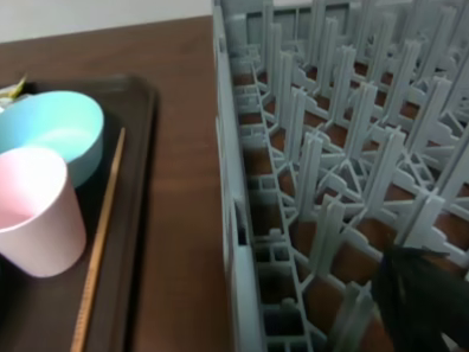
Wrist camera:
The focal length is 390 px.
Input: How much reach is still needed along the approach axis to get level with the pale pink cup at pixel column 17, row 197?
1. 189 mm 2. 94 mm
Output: 1
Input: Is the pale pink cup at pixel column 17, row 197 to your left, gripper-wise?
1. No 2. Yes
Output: 2
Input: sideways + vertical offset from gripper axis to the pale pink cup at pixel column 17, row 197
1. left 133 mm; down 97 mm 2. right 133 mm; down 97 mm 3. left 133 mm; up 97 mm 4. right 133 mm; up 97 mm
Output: 1
